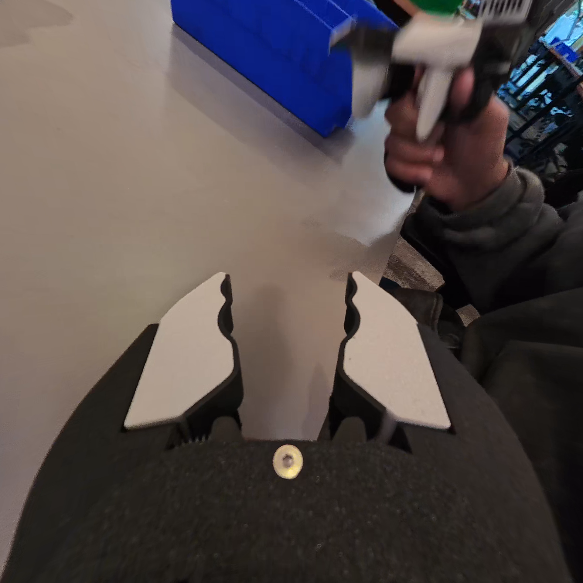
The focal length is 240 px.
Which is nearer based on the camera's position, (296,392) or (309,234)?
(296,392)

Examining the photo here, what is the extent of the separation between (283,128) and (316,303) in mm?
254

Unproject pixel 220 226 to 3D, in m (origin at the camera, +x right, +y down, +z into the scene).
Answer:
(-0.066, -0.061, 0.228)

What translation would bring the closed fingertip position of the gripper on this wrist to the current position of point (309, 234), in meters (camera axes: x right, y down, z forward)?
(0.021, -0.052, 0.123)

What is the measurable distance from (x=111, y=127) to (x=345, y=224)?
253mm

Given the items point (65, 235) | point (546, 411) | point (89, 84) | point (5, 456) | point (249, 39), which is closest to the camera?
point (5, 456)

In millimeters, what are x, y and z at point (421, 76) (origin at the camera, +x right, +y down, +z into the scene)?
(112, -185, 211)

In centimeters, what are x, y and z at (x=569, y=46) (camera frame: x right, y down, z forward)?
(396.8, -350.4, 349.5)

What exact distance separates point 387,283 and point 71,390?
401mm

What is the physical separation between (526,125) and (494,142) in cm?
401.5

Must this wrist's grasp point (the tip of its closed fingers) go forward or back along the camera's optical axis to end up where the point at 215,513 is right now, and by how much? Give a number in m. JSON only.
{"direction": "back", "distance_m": 0.101}

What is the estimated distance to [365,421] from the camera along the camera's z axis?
68 millimetres

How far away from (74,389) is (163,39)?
1.381 ft

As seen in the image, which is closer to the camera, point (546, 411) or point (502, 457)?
point (502, 457)

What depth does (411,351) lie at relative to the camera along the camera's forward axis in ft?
0.258

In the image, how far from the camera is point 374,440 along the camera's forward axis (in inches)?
2.68

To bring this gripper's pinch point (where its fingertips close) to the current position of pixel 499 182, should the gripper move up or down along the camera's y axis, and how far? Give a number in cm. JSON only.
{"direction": "up", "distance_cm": 10.4}

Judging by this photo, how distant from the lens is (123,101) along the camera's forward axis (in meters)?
0.248

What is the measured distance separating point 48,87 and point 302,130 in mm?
271

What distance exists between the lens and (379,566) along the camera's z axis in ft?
0.122

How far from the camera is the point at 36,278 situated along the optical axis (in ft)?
0.520

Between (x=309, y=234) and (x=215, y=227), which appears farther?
(x=309, y=234)

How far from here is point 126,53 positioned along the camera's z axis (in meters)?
0.280

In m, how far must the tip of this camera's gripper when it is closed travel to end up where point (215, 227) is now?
0.118

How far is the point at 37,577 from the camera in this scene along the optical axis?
0.128 feet

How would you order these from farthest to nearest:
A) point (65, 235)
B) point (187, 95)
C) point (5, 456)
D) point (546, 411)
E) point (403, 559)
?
point (187, 95) → point (546, 411) → point (65, 235) → point (5, 456) → point (403, 559)

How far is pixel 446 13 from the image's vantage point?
111.4cm
